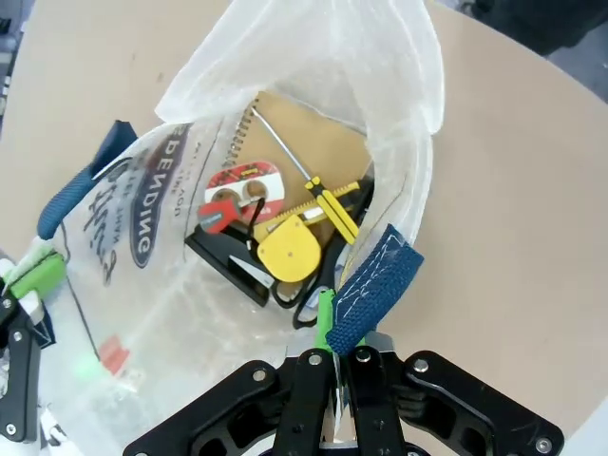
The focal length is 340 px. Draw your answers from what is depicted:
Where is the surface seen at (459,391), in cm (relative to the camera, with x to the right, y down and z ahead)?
(4.2, 4.4, 8.4)

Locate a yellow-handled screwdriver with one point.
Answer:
(328, 210)

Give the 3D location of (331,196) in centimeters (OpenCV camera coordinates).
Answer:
(2.4, -4.1, 36.6)

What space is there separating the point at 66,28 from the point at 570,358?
94.3cm

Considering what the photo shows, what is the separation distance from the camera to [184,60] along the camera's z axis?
1.260 ft

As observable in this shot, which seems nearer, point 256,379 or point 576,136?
point 256,379

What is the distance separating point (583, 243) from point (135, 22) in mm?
683

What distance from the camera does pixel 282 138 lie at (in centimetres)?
36.5

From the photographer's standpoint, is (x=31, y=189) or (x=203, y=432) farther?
(x=31, y=189)

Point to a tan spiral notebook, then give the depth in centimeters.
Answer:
[313,151], 36.6 centimeters

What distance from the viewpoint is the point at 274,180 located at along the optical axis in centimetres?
37.6

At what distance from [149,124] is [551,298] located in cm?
57.5

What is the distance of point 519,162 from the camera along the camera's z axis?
343mm

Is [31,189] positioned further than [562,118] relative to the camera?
Yes

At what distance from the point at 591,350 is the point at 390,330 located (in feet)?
1.093

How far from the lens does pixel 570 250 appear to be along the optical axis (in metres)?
0.356

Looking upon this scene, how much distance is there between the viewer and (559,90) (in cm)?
31.0

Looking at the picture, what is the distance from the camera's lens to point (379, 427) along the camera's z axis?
74 millimetres

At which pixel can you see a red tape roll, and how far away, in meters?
(238, 190), 0.379 meters

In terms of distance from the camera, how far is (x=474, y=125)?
0.341 m
